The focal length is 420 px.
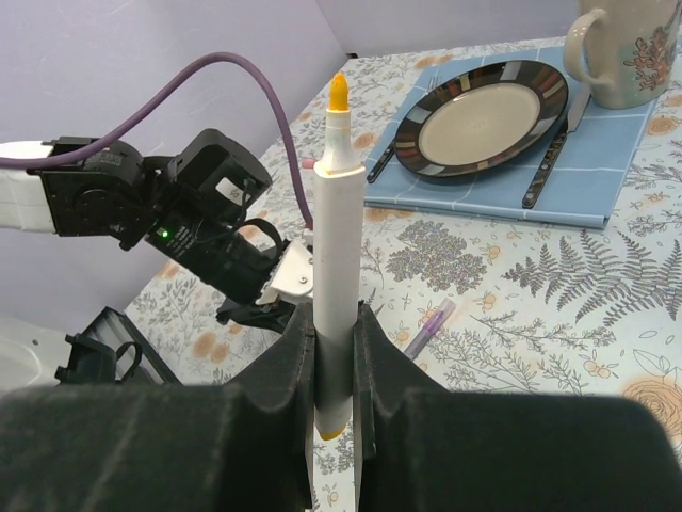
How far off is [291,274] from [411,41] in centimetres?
64.6

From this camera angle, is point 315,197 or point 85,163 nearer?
point 315,197

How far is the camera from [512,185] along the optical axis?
18.66 inches

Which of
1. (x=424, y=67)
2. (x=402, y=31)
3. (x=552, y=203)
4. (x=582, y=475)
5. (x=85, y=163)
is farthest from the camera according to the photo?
(x=402, y=31)

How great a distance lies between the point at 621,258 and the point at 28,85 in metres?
0.795

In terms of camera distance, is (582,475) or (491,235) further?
(491,235)

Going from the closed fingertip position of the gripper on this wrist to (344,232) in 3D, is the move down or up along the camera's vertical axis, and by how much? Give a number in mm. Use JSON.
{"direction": "up", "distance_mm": 26}

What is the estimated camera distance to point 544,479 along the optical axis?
3.1cm

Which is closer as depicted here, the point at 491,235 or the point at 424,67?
the point at 491,235

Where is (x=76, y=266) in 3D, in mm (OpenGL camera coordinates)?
(-460, -9, -720)

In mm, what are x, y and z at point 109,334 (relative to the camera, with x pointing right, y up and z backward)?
(-405, -128, -725)

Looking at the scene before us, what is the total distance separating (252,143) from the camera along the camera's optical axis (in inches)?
34.23

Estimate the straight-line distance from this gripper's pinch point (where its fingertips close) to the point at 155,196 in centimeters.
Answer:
26.5

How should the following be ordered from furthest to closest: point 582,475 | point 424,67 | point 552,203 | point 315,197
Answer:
point 424,67 > point 552,203 > point 315,197 > point 582,475

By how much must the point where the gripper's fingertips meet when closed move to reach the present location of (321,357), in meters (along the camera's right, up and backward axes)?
(-0.004, -0.009, 0.029)

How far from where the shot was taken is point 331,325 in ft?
0.379

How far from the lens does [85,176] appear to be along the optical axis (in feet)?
1.023

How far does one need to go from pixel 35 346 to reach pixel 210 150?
0.914 feet

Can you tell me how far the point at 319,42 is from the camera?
91.0 centimetres

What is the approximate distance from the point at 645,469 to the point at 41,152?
1.318 ft

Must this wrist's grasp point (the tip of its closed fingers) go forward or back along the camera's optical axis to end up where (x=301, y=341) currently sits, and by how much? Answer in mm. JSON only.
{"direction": "back", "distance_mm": 44}

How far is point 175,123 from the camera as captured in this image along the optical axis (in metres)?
0.760

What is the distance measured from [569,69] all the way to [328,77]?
0.635m

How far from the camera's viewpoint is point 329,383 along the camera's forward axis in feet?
0.403

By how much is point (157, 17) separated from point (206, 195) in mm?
529

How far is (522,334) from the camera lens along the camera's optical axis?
0.372 metres

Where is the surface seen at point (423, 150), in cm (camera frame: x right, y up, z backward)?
(11.3, 15.0, -57.3)
